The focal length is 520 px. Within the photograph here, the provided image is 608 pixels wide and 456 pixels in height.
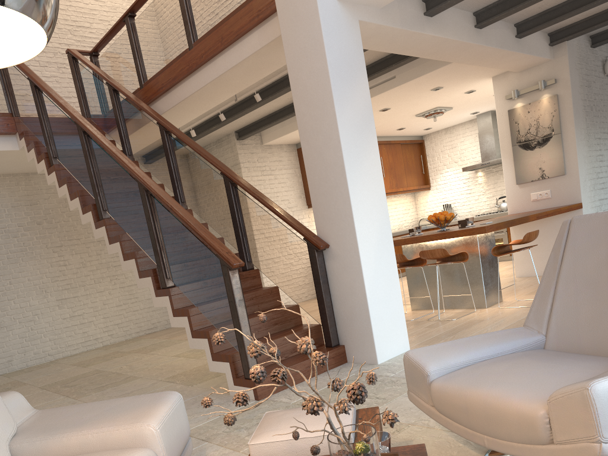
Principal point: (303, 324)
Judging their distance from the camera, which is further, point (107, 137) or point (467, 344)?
point (107, 137)

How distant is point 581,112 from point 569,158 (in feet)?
2.04

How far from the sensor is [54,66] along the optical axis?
319 inches

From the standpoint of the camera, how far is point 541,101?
22.1 feet

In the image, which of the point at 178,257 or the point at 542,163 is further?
the point at 542,163

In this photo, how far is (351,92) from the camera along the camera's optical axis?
4077 mm

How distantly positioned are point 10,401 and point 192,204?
11.6ft

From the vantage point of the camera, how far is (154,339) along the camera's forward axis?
8.24 meters

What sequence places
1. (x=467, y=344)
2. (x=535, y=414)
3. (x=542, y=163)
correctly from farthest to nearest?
(x=542, y=163), (x=467, y=344), (x=535, y=414)

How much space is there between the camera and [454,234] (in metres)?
5.37

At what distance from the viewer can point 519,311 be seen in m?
5.29

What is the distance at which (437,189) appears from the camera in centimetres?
1123

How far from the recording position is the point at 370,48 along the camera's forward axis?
15.9 feet

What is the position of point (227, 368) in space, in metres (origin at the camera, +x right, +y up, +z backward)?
(-0.61, -0.35, -4.13)

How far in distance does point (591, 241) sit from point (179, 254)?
10.1 feet

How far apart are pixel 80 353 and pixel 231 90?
4853 mm

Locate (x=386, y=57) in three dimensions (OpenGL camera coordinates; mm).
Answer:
(979, 3152, -6120)

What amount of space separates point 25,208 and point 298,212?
4.40 m

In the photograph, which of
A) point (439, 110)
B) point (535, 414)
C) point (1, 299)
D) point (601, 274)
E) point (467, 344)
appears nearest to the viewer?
point (535, 414)

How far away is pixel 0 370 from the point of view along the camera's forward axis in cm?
761

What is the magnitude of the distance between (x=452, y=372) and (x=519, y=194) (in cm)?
584

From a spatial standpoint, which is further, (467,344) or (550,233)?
(550,233)

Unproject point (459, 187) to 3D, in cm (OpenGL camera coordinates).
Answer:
(327, 287, -1085)
